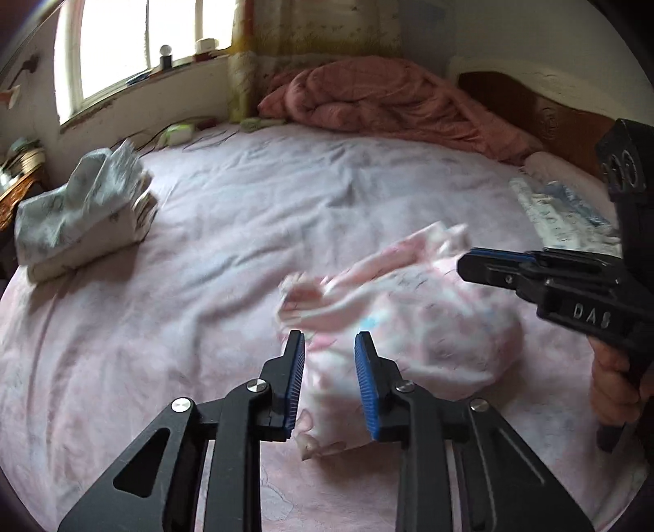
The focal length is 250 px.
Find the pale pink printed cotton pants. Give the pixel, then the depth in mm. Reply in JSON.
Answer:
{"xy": [392, 327], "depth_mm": 147}

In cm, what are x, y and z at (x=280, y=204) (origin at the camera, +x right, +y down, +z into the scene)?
(-6.9, -10.4, 36.7)

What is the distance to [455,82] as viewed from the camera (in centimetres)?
102.6

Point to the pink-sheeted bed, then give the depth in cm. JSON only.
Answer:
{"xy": [163, 319], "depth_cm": 20.8}

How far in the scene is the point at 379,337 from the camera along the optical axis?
14.5cm

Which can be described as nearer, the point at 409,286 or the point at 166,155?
the point at 409,286

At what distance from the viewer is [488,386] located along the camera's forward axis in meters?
0.161

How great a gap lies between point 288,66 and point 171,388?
1.234m

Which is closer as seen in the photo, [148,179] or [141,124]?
[148,179]

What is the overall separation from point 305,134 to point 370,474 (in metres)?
0.814

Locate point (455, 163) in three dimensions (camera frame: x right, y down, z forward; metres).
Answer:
(0.339, -0.286, 0.546)

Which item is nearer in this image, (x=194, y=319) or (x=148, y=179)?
(x=194, y=319)

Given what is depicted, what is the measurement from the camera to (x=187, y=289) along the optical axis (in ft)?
0.778

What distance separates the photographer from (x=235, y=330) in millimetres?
206

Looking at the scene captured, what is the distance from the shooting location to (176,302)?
0.224m

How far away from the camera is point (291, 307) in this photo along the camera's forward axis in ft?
0.557

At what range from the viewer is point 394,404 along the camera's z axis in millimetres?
70

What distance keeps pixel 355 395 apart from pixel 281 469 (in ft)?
0.255

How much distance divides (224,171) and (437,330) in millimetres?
518
